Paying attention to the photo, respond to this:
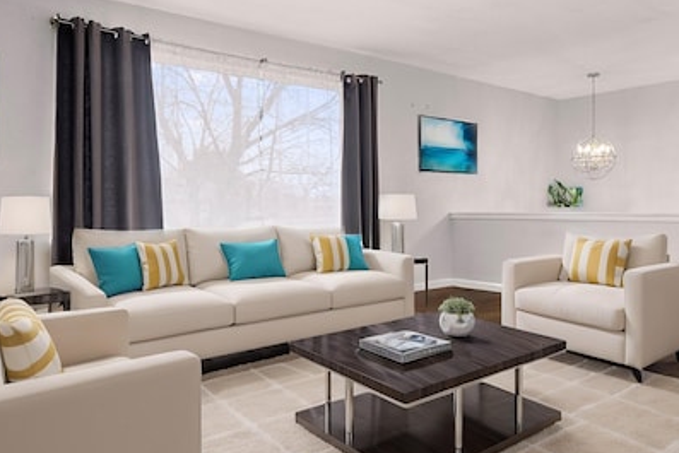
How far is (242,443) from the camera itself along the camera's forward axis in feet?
8.16

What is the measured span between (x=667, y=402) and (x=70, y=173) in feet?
13.0

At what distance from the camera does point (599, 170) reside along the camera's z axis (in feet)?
24.3

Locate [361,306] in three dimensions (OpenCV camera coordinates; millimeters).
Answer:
(172, 581, 4060)

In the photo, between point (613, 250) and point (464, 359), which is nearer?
point (464, 359)

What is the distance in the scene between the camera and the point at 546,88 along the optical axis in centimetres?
734

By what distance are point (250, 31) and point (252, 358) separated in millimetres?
2829

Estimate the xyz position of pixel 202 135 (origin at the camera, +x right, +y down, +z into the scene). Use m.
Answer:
(-1.15, -0.78, 4.59)

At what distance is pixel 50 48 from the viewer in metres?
3.87

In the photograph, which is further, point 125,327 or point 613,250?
point 613,250

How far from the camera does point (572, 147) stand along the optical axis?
8017mm

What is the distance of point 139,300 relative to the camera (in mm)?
3308

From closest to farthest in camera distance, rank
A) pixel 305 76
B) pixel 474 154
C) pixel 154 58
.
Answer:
pixel 154 58, pixel 305 76, pixel 474 154

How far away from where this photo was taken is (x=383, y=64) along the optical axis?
582cm

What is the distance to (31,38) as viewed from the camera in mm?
3782

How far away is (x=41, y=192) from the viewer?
3.88 meters

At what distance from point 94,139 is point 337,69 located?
97.4 inches

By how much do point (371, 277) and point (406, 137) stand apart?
7.86ft

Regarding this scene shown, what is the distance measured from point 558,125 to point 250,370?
259 inches

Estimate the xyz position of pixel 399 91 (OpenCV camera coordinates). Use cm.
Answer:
(68, -153, 596)

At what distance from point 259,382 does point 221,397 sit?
0.28 m

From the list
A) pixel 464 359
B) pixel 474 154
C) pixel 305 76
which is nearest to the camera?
pixel 464 359
